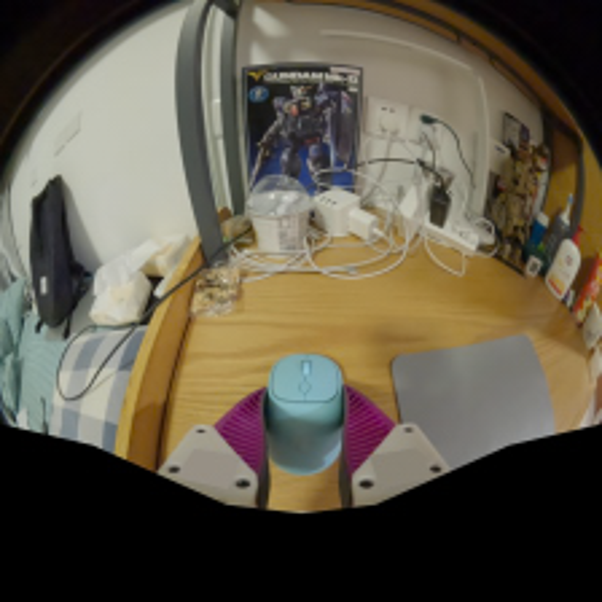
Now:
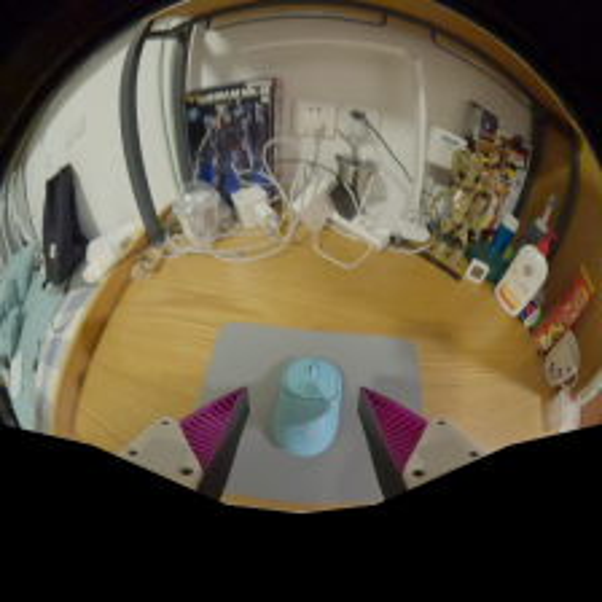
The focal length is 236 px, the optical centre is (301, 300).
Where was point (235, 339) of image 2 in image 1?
[416, 376]
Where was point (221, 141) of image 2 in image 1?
[296, 130]
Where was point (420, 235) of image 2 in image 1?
[488, 238]
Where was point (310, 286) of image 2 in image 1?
[445, 298]
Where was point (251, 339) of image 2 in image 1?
[431, 370]
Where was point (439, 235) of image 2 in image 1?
[503, 237]
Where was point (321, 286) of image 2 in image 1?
[453, 297]
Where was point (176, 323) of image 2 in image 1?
hidden
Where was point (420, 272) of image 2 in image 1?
[503, 273]
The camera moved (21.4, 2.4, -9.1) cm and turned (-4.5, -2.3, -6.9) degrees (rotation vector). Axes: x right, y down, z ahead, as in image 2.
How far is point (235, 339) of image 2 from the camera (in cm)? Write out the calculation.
In image 1: (416, 376)
Lens distortion: too large to triangulate
Depth by eye ≈ 31.5 cm
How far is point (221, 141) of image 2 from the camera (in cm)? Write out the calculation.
In image 1: (296, 130)
Lens distortion: too large to triangulate
Depth by eye ≈ 39.9 cm
